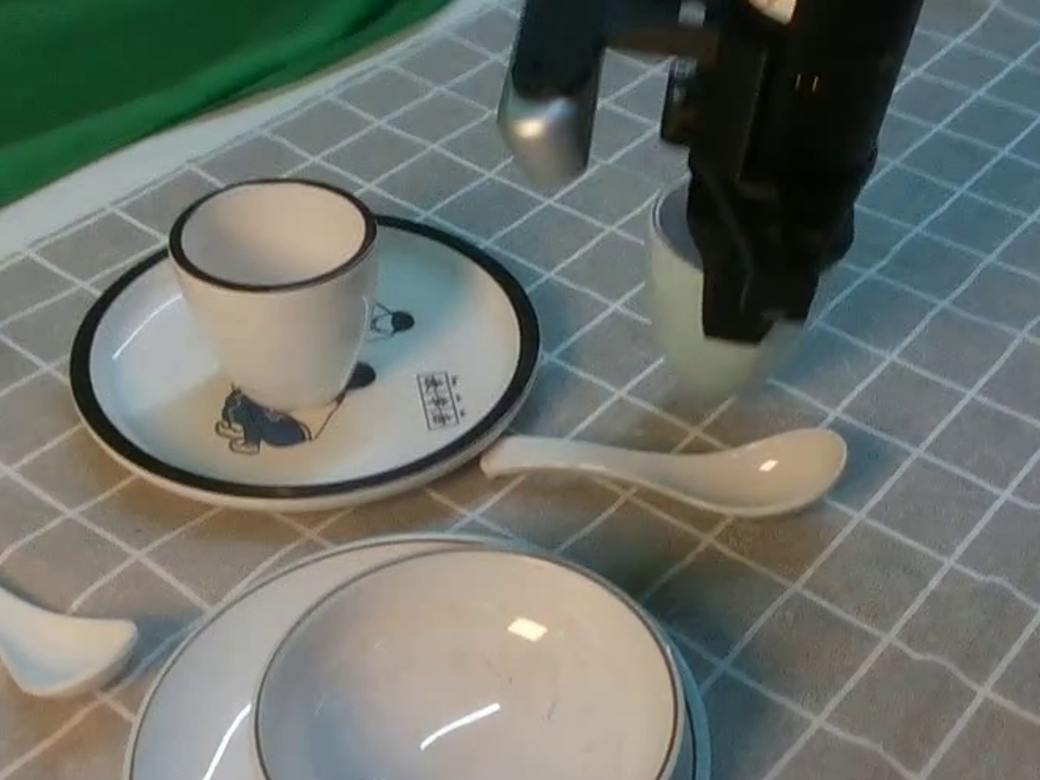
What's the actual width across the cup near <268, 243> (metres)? Around 0.070 m.
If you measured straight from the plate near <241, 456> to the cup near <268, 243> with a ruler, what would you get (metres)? Around 0.085 m.
